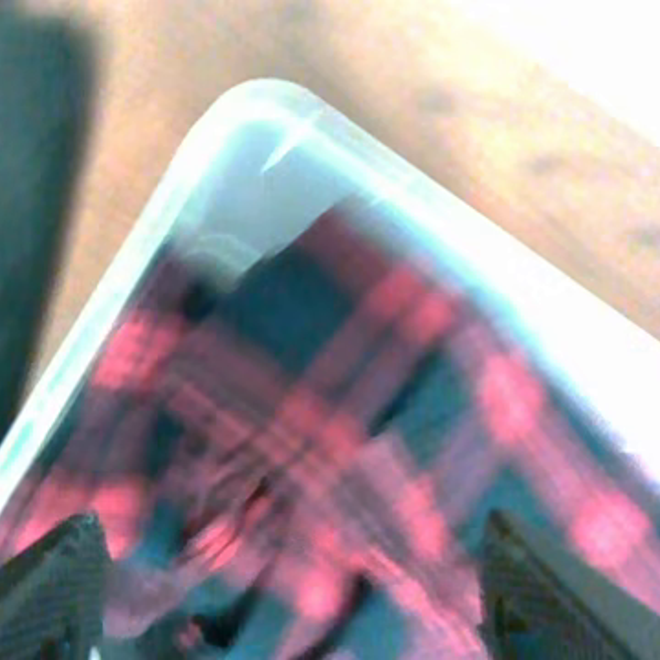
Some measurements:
distance from camera to the blurred plaid cloth seen at (422, 422) - 219 mm
the blurred plaid cloth seen at (422, 422) left/right of gripper - right
